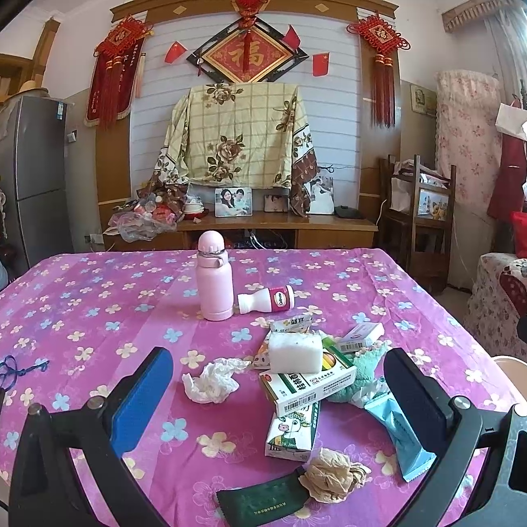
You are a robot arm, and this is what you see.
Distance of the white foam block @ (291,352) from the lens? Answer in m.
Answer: 0.256
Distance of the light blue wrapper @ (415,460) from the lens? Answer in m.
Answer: 0.186
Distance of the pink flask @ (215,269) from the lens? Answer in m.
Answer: 0.434
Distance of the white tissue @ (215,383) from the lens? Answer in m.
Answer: 0.292
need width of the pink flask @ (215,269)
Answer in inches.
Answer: 2.6
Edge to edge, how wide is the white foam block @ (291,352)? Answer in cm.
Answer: 5.8
